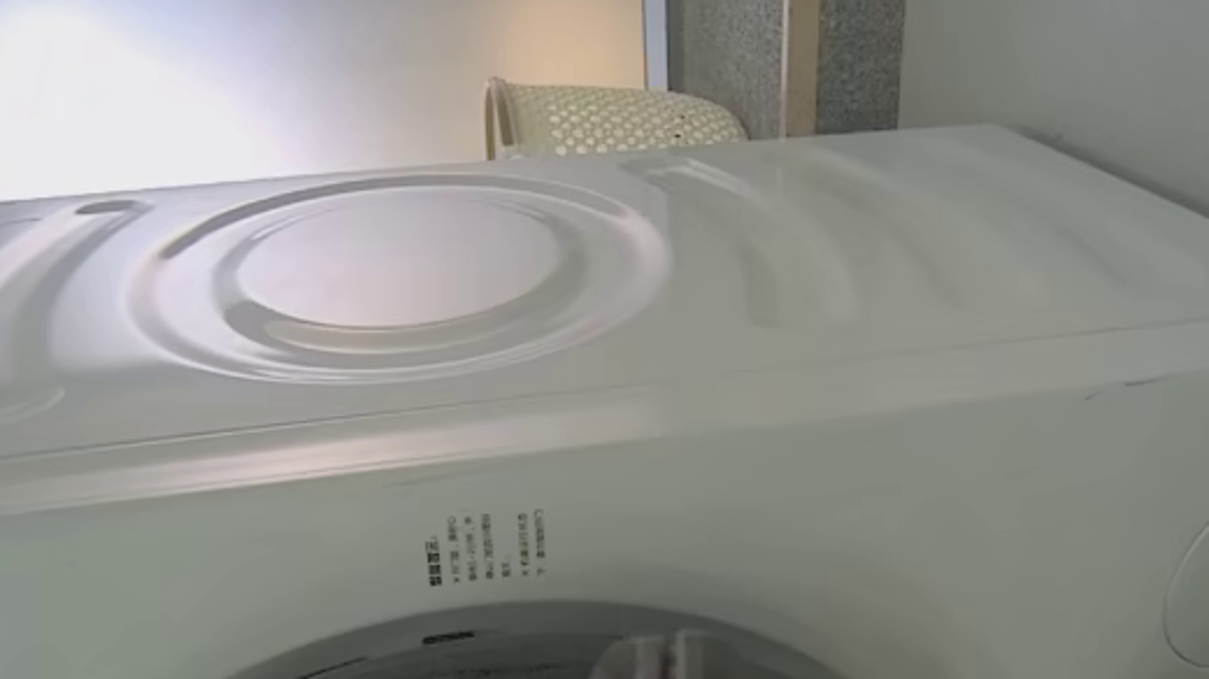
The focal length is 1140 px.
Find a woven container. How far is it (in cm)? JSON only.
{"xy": [601, 115], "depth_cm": 108.9}
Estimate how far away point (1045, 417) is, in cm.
47.2
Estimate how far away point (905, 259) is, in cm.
60.1
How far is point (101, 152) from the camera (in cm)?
120.1
